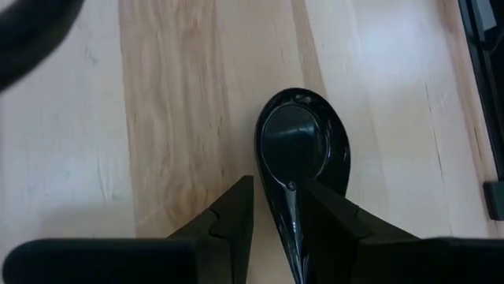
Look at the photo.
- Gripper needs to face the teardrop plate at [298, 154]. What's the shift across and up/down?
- right by 1.1 centimetres, then up by 0.9 centimetres
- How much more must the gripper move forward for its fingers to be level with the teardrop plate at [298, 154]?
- approx. 1.7 centimetres
